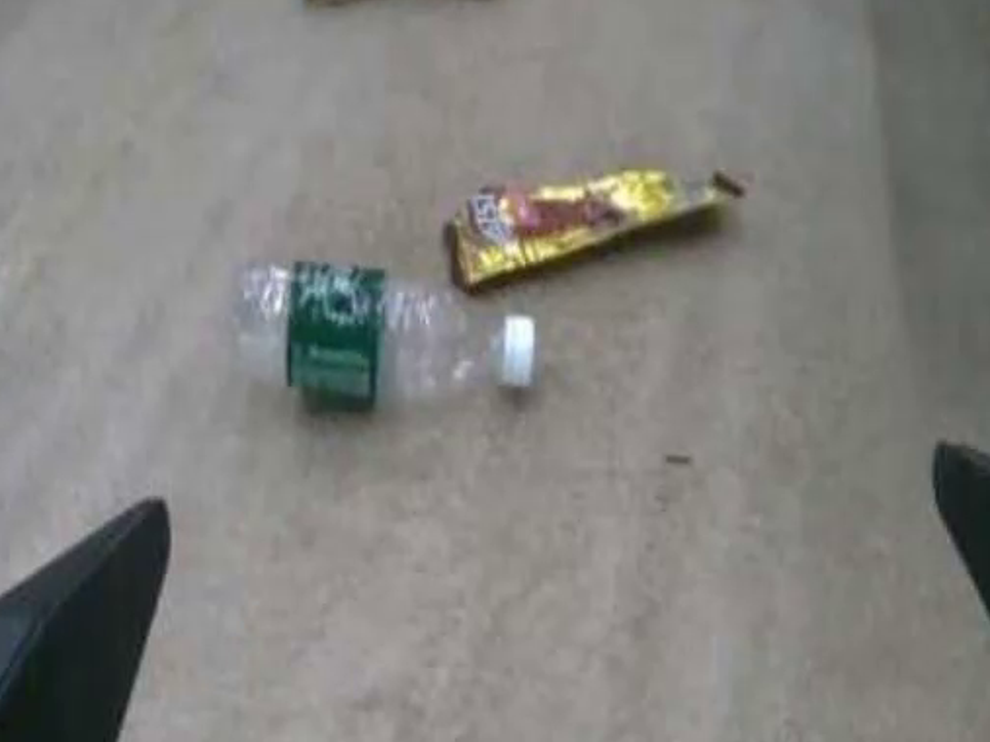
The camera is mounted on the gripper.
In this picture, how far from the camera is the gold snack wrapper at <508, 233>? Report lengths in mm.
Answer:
It's about 660mm away.
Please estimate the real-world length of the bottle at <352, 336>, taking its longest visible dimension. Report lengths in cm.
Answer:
17.7cm end to end.
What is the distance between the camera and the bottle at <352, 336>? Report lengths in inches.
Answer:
Roughly 21.5in from the viewpoint.
